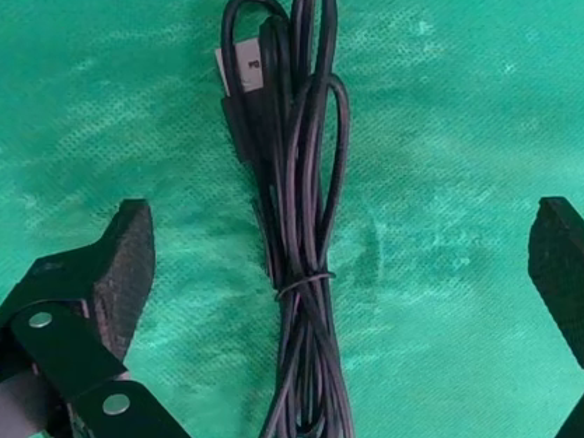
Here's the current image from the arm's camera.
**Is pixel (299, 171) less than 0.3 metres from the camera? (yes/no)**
Yes.

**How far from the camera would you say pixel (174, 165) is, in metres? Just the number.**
0.155

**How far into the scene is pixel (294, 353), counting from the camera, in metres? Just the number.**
0.167

